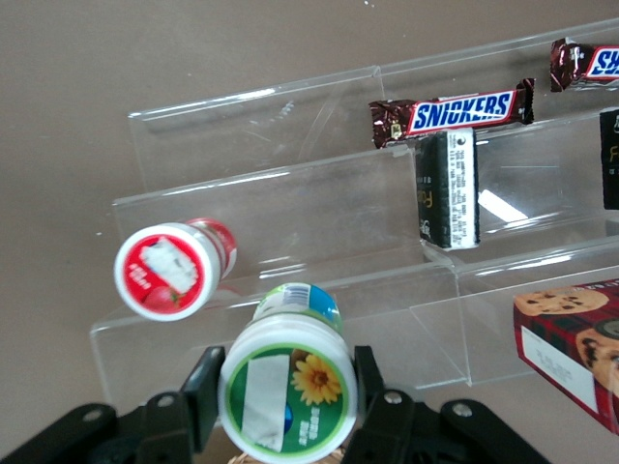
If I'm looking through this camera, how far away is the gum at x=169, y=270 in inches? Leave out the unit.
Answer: 8.1
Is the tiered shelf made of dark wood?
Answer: No, the tiered shelf is made of clear plastic.
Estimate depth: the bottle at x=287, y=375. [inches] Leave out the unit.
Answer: 5.4
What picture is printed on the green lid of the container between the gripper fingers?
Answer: a yellow flower
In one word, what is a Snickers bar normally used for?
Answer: eating
